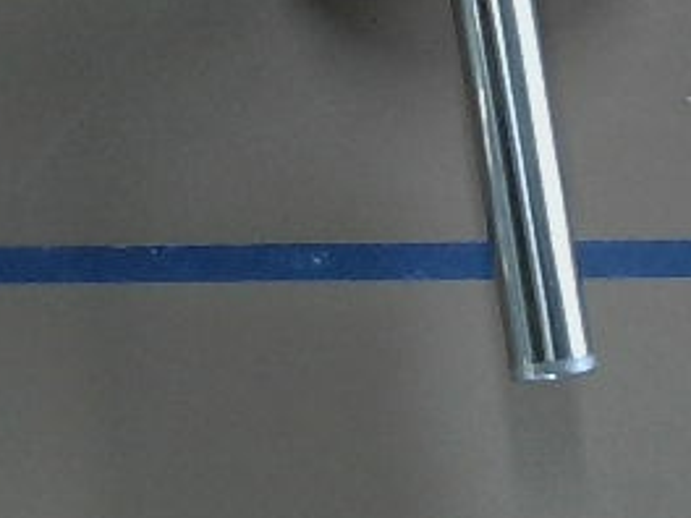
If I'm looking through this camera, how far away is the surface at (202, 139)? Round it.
The z-distance from the camera to the surface at (202, 139) is 32 cm.

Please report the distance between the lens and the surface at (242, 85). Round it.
Seen from the camera, the surface at (242, 85) lies at a depth of 31 cm.

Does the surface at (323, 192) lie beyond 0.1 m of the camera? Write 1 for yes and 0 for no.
1

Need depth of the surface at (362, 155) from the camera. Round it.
In this image, the depth of the surface at (362, 155) is roughly 31 cm.

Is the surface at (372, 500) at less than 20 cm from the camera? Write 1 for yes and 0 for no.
0

